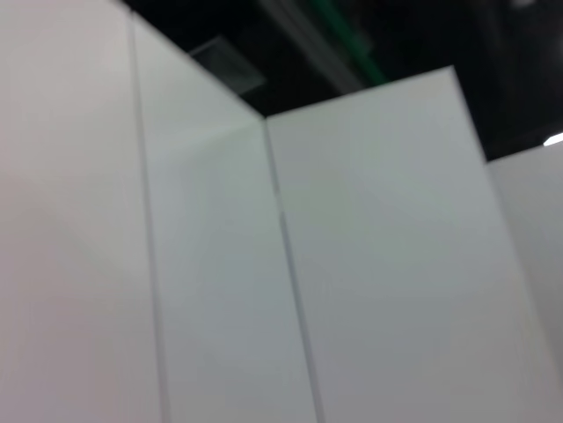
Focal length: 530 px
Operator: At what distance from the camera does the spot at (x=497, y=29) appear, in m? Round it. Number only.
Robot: 3.45
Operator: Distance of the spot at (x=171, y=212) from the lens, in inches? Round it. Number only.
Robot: 27
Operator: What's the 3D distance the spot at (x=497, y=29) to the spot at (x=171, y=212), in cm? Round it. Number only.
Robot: 338
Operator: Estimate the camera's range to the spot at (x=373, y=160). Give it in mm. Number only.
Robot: 1005
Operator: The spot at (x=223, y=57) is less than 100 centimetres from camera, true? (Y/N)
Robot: N
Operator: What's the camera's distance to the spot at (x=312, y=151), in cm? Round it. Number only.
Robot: 105
